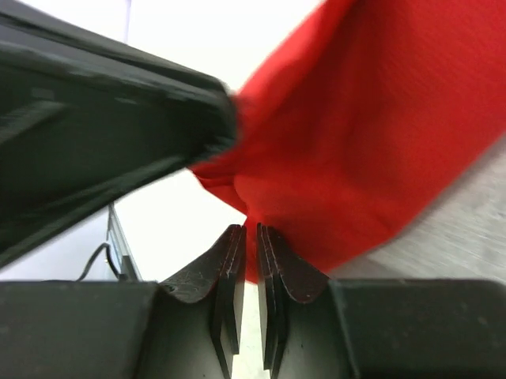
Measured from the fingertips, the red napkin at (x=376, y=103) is 7.9 cm away.
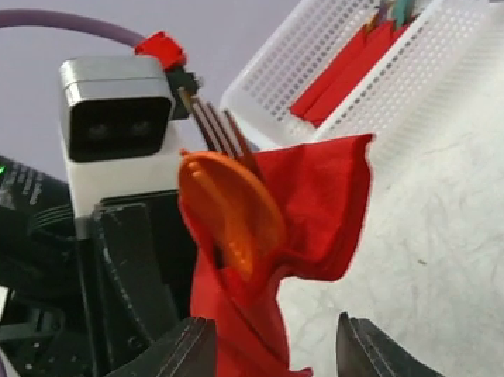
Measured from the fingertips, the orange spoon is 3.7 cm away.
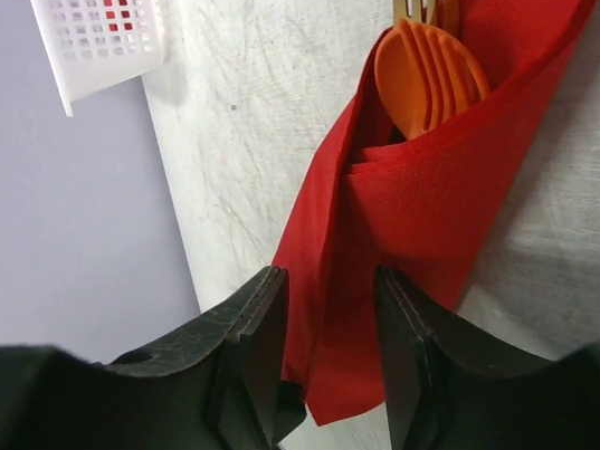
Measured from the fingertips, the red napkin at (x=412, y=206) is 4.2 cm away.
